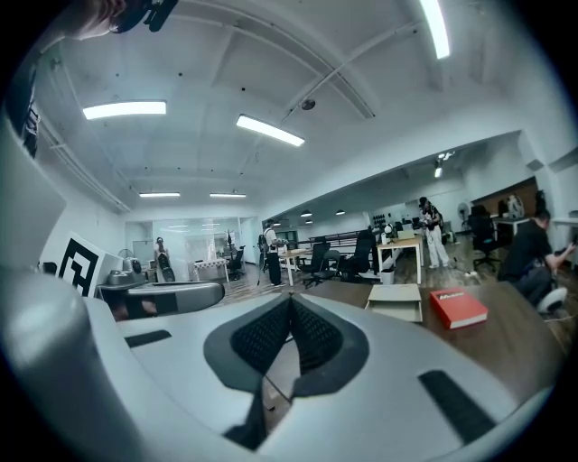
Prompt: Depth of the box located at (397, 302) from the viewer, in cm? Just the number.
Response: 47.7

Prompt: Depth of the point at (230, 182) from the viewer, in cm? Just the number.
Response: 459.8

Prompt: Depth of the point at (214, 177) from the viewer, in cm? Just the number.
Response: 395.5

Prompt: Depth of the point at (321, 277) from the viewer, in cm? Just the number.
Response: 228.8

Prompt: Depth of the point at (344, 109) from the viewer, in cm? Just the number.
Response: 209.0

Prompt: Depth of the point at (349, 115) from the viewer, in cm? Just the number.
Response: 221.1

